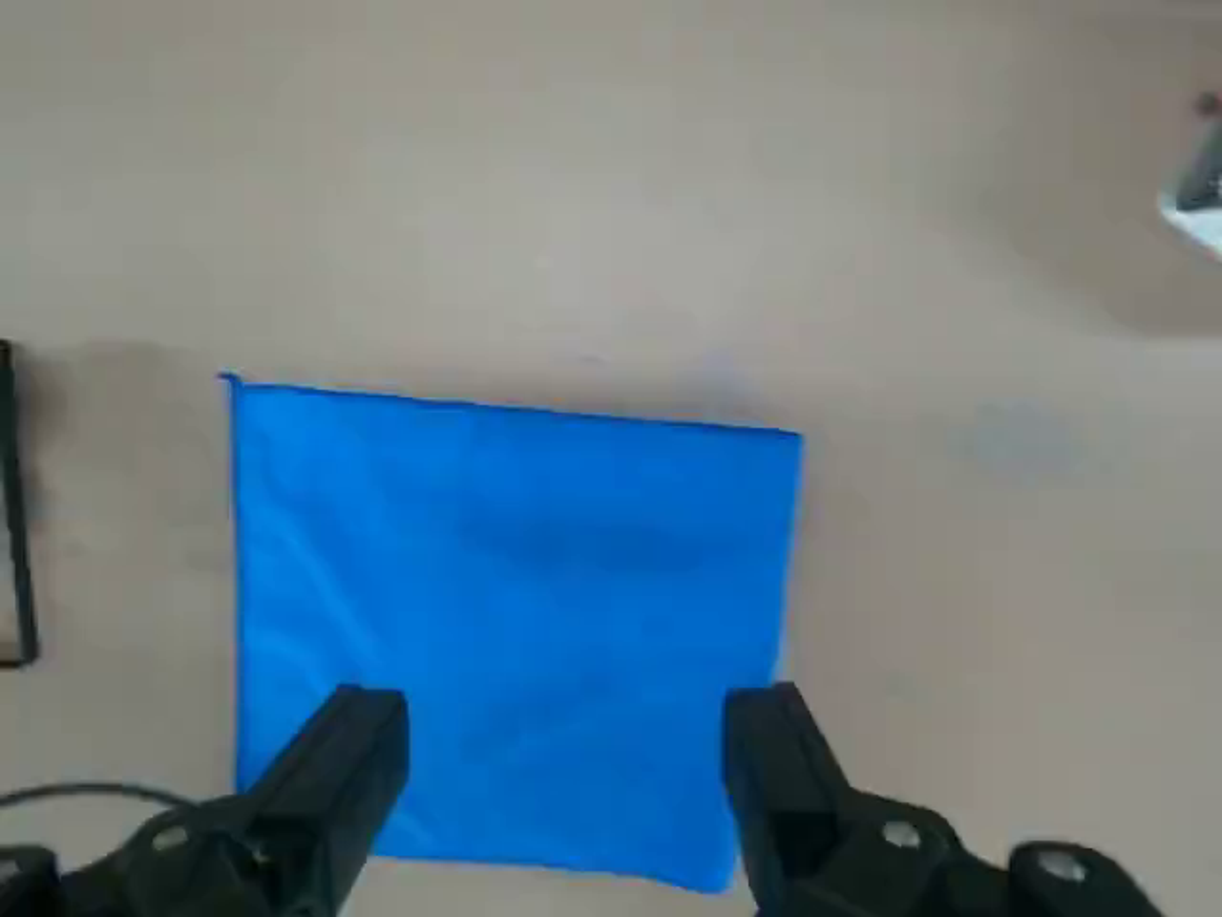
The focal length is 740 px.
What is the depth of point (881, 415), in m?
0.51
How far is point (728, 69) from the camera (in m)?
0.46
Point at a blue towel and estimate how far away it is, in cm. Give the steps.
Pixel: (562, 581)
Endpoints: (240, 613), (774, 664)
Apparent size = √((774 - 240)² + (664 - 613)²) = 536 px
Physical size ≈ 37.8 cm
Distance from the camera = focal length × physical size / apparent size = 740 × 37.8 / 536 = 52.2 cm
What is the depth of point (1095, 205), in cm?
48.4
